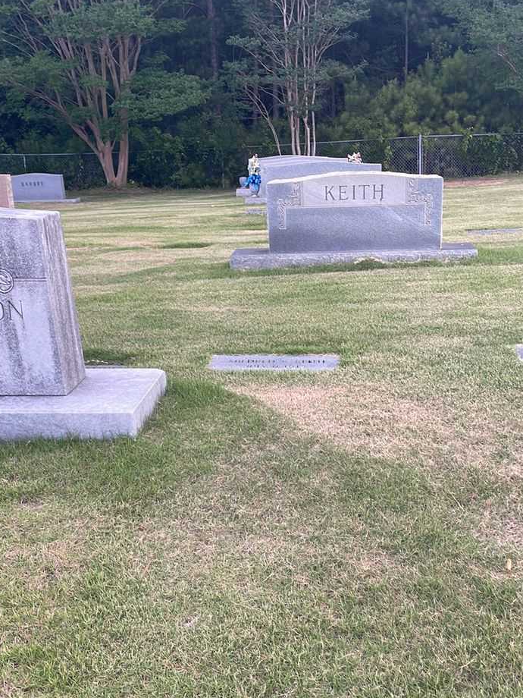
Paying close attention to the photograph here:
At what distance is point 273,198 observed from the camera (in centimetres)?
865

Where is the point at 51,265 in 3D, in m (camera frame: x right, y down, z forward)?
(-1.06, -0.42, 3.64)

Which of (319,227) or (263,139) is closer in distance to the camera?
(319,227)

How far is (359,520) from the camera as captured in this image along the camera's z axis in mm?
2750

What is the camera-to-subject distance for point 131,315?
640cm

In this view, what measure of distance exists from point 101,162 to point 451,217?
63.7 ft

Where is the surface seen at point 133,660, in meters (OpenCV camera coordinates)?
(-0.38, 0.92, 2.08)

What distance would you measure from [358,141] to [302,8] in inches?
214

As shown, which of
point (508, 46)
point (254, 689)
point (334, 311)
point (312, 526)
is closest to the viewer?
point (254, 689)

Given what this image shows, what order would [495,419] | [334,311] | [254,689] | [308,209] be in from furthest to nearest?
1. [308,209]
2. [334,311]
3. [495,419]
4. [254,689]

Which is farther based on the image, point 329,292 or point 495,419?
point 329,292

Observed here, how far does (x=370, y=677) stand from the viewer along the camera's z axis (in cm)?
196

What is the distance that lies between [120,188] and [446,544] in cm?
2802

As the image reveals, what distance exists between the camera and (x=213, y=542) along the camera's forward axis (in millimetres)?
2667

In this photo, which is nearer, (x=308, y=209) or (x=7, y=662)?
(x=7, y=662)

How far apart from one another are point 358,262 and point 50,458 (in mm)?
5697

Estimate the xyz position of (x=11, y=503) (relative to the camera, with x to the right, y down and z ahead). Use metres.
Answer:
(-1.05, 0.65, 3.00)

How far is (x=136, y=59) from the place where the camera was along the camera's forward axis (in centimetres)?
2876

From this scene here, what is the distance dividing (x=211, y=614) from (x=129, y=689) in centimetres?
37

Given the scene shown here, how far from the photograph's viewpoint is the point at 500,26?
25386mm

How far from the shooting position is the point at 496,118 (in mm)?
28854

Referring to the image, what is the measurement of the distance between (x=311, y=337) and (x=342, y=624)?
332 centimetres

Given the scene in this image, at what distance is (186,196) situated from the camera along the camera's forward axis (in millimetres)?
26655
